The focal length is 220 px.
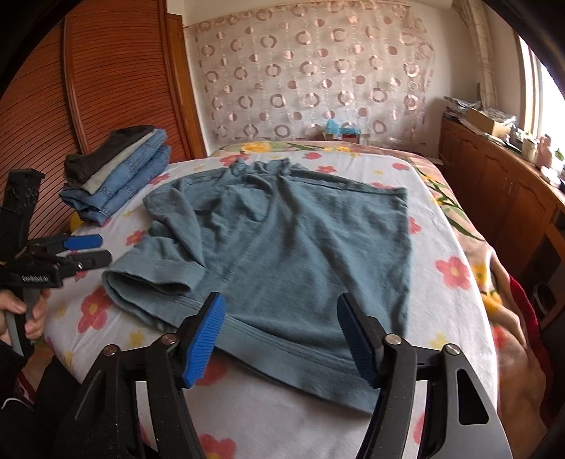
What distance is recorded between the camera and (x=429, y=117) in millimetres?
1624

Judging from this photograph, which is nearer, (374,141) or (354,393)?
(354,393)

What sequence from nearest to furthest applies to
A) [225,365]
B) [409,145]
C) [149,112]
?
[225,365] → [149,112] → [409,145]

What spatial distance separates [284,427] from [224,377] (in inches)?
1.74

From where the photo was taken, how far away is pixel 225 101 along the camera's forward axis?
2.08 m

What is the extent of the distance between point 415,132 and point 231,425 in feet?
8.17

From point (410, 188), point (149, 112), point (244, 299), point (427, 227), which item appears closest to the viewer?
point (244, 299)

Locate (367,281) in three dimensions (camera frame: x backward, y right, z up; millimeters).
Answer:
(-149, 61, -23)

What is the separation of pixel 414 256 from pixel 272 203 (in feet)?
0.48

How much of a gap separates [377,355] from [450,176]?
7.357 ft

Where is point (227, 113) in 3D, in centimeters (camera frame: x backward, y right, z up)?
(-217.5, -56.1, 147.3)

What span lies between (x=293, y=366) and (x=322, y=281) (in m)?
0.06

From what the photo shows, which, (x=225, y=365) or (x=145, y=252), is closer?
(x=225, y=365)

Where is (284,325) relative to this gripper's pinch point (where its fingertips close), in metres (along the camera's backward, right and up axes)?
(-0.002, 0.003, -0.009)

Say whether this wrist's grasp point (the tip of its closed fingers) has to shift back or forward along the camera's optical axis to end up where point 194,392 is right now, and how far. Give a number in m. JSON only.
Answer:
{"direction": "back", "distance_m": 0.023}

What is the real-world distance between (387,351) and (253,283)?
0.11 meters

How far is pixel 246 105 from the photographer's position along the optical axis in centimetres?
207.9

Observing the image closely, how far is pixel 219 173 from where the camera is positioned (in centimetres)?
32.6

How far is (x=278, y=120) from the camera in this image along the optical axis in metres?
2.13

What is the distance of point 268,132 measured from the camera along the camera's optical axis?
2.23 metres

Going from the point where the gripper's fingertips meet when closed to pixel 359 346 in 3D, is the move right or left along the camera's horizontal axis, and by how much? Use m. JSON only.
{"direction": "right", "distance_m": 0.029}

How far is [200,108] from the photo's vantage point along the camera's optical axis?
7.133ft

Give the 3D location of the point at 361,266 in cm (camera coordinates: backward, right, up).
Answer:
(-16.1, 6.0, -1.3)

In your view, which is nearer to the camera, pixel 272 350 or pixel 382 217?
pixel 272 350

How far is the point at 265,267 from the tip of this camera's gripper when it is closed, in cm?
4.9

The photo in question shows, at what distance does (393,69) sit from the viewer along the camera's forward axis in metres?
1.45

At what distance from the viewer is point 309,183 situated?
0.27m
